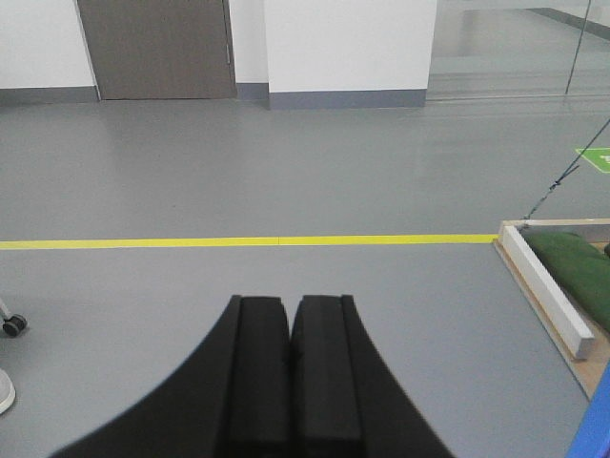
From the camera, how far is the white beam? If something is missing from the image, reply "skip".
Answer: Approximately 1.32 meters
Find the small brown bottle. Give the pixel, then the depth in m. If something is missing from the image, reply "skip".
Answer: skip
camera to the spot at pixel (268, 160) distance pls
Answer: Approximately 2.32 meters
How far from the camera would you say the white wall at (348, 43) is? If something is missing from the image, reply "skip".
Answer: Approximately 2.73 meters
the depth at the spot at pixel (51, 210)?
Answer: Approximately 1.97 meters
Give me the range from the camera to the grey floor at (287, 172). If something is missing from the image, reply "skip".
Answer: Approximately 2.19 meters
